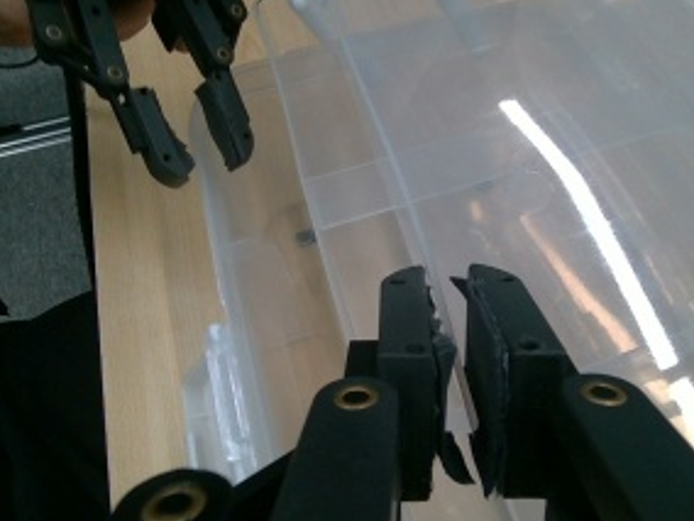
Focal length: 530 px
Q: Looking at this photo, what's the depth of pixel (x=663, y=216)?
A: around 12.1 inches
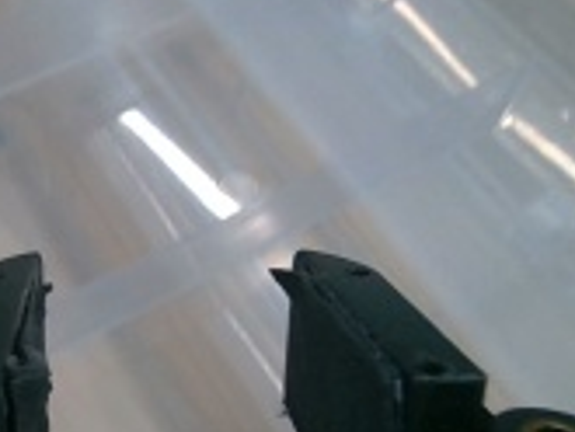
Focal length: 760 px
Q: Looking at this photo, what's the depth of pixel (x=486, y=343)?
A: around 12.9 inches
